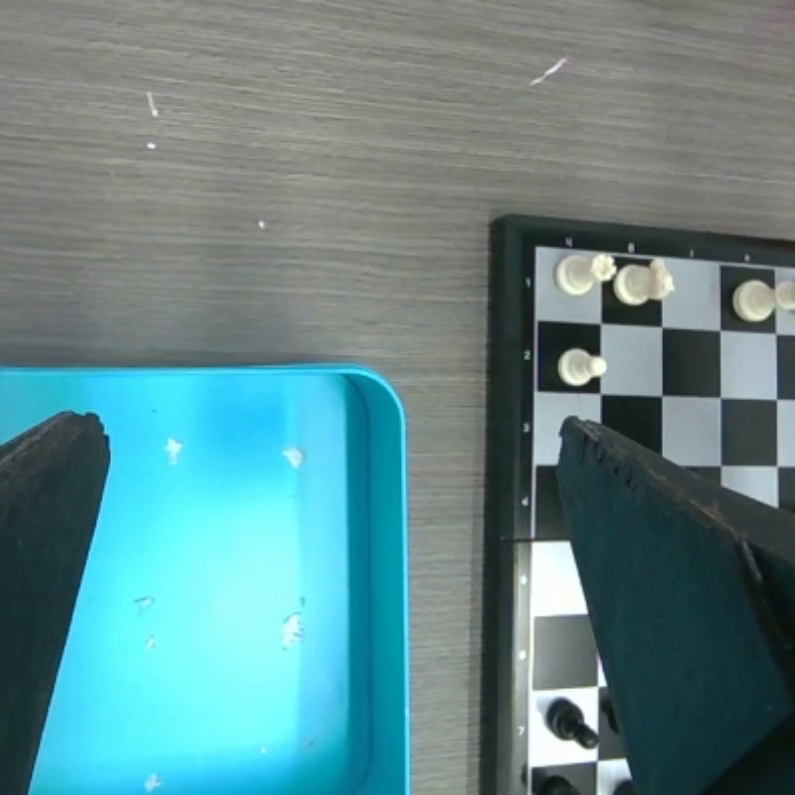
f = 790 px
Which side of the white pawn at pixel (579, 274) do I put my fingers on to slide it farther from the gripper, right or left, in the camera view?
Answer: left
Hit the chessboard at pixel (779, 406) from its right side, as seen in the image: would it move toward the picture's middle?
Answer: yes
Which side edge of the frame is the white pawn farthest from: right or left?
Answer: left
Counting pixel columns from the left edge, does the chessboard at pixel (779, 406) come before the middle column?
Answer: no
